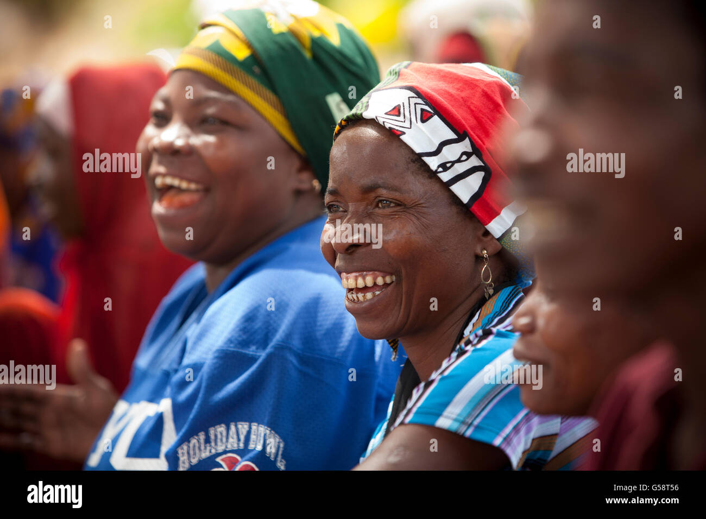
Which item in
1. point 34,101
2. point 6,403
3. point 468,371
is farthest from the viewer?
point 34,101

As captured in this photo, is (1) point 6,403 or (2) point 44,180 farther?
(2) point 44,180

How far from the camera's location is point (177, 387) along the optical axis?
2.31 meters

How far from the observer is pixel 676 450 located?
1.08 meters

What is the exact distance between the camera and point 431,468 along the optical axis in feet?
5.07

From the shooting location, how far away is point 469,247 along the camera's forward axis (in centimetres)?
188

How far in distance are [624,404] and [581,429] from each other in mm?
545

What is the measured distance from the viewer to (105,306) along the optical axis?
3.82 meters

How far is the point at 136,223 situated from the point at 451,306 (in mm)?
2528

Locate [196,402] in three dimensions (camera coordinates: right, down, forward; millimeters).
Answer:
(-462, 421, 2213)

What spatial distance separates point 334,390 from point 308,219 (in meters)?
0.81

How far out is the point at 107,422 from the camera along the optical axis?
287 cm

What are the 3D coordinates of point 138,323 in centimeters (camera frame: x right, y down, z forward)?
(-108, 32, 378)

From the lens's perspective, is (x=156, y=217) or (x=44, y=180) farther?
(x=44, y=180)

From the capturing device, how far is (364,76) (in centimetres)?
271

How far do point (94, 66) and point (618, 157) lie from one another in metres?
3.77

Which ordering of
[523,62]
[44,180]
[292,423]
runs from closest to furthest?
[523,62]
[292,423]
[44,180]

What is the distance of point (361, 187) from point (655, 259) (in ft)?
3.55

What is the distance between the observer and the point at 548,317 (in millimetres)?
1323

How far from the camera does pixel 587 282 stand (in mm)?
902

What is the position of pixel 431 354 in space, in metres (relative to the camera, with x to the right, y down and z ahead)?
(0.20, 0.24, 1.94)

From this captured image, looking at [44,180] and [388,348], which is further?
[44,180]

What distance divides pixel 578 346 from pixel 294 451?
1.05 metres
